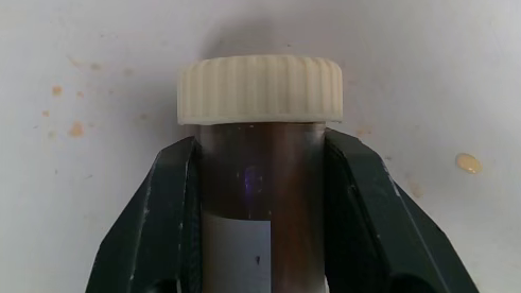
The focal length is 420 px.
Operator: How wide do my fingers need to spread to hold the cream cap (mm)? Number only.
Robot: 13
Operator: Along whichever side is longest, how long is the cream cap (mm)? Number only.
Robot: 34
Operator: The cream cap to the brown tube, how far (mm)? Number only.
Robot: 16
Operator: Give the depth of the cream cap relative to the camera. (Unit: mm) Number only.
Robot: 78
